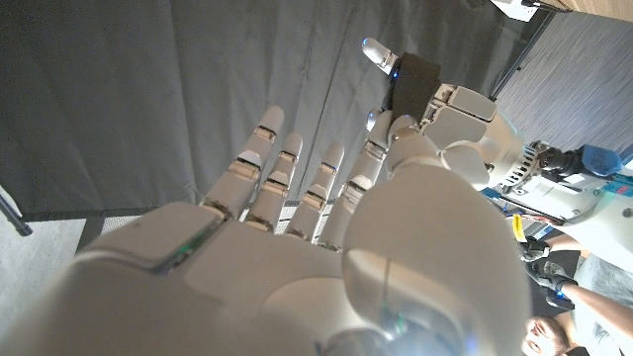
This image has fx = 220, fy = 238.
The range from the camera to the point at column 158, row 92 is 50 centimetres.
The camera is separated from the point at column 505, row 73 by 91 centimetres.
The distance from the camera to the point at column 338, row 134 comes out to 78 centimetres.
The distance from the camera to the point at column 283, row 67 comes out to 57 centimetres.
Of the point at column 468, row 72 and the point at column 118, row 174, the one with the larger depth is the point at column 468, row 72.
From the lens, the point at column 106, row 145 is about 54 centimetres away.
